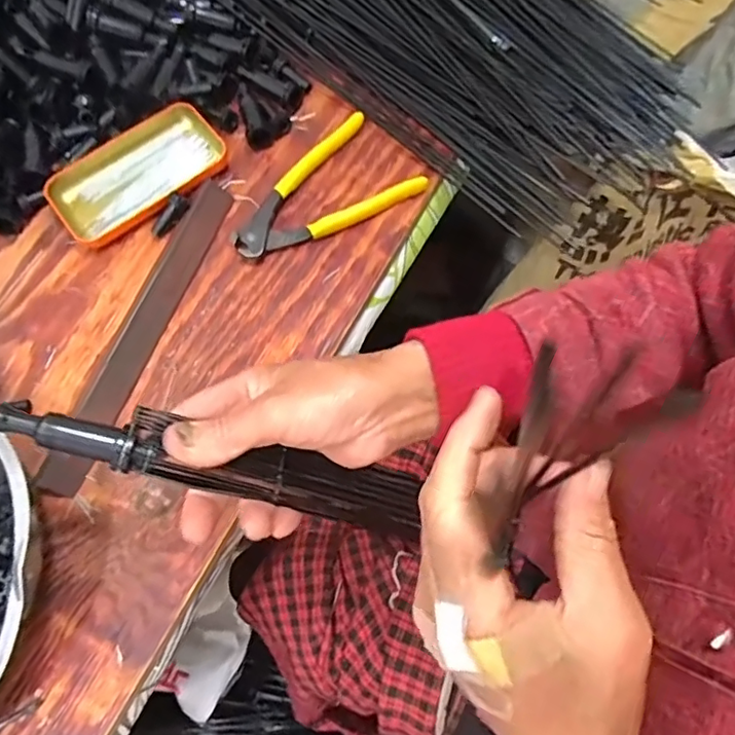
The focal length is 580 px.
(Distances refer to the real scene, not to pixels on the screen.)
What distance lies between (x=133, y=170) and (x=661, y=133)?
46.6 centimetres

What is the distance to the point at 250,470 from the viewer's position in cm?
31.3

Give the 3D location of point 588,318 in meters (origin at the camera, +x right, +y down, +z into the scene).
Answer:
(0.124, -0.028, 0.324)

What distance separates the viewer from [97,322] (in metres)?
0.460

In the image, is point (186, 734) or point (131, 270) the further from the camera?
point (186, 734)

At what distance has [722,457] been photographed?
0.223 metres

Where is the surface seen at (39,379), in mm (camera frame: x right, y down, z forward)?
(-253, 10, 445)

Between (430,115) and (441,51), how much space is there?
2.34 inches

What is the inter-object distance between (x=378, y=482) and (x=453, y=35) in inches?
15.99

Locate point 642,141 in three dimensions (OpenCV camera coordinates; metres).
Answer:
(0.242, -0.198, 0.506)

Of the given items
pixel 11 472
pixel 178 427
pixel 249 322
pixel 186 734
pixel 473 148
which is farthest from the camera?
pixel 186 734

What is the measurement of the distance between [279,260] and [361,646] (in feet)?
1.188

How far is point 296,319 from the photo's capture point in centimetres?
45.5

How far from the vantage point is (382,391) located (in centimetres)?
29.9

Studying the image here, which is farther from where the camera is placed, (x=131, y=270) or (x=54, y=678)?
(x=131, y=270)

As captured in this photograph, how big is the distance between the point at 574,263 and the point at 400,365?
18.20 inches

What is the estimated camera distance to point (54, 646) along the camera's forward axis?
1.244ft

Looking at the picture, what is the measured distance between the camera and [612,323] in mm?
325

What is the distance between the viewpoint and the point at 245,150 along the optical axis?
1.662 ft

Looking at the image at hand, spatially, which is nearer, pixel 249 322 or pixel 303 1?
pixel 249 322

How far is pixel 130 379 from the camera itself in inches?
17.27

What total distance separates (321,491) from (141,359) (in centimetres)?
20.8

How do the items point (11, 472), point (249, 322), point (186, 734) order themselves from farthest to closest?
point (186, 734), point (249, 322), point (11, 472)
